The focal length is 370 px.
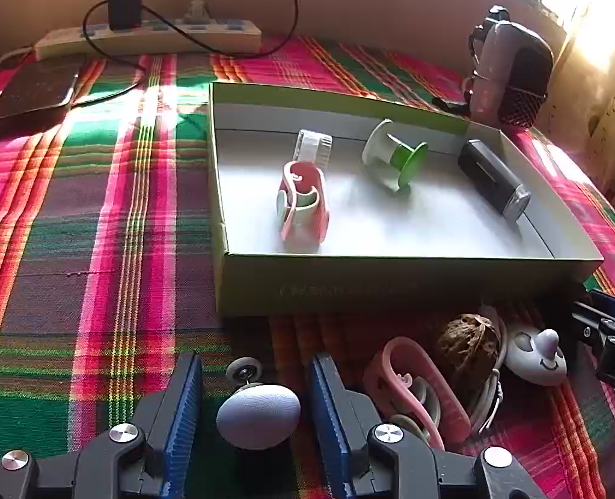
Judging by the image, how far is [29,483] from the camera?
47mm

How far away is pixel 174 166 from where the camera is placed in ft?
0.649

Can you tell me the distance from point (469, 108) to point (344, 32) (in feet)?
0.763

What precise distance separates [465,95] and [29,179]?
1.455 ft

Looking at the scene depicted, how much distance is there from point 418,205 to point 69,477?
8.66 inches

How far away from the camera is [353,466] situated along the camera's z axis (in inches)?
2.77

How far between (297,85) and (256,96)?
0.398 feet

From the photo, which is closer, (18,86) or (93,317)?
(93,317)

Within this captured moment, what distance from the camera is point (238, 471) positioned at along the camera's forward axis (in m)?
0.102

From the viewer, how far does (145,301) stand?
0.136 metres

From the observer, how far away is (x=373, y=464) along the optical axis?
0.073 metres

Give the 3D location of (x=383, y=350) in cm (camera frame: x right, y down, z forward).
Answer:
(2.7, 3.5, 12.5)

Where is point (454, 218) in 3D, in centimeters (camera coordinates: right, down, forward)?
(9.5, -2.1, 22.6)

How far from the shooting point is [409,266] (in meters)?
0.136

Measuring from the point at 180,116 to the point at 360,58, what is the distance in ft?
1.053

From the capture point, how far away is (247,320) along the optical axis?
5.57 inches

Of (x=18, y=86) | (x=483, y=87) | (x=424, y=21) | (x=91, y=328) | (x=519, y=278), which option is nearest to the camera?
(x=91, y=328)

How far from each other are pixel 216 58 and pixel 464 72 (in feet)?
1.552

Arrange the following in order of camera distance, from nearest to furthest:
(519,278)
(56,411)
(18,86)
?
1. (56,411)
2. (519,278)
3. (18,86)

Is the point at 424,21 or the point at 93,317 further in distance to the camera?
the point at 424,21

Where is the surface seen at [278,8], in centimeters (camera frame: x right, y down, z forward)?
(-2.8, -34.5, 44.7)

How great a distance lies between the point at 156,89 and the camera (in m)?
0.268

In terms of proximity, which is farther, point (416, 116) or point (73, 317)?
point (416, 116)
